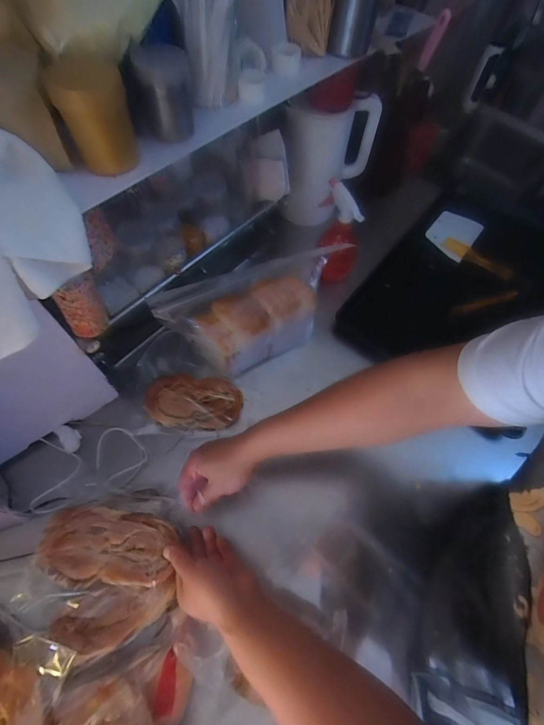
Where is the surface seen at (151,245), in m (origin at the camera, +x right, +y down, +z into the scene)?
(-0.186, -0.180, 0.527)

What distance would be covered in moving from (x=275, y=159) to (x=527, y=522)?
25.46 inches

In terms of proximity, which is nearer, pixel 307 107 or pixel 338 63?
pixel 338 63

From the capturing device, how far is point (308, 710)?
293mm

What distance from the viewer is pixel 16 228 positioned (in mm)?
295

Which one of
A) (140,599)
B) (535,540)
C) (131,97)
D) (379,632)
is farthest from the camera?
(379,632)

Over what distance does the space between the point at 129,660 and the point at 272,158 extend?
781 millimetres

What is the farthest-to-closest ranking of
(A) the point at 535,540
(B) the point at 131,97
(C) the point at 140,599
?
1. (C) the point at 140,599
2. (B) the point at 131,97
3. (A) the point at 535,540

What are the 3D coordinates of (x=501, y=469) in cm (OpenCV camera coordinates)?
(37.8, 17.6, 56.4)

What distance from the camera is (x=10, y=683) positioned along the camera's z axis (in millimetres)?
376

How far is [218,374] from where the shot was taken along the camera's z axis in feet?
2.086

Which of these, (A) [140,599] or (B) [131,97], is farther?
(A) [140,599]

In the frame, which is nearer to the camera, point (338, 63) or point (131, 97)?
point (131, 97)

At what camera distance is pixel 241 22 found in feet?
1.402

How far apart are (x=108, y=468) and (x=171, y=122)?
49.9 cm

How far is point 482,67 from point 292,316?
4.032ft

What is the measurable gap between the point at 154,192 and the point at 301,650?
0.647m

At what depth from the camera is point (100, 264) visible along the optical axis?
499mm

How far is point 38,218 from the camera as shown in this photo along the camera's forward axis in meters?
0.308

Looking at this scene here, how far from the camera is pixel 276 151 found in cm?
61.6

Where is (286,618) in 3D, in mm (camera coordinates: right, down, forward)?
(15, 274, 365)

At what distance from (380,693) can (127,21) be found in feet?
2.139

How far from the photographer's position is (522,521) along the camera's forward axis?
30.1cm
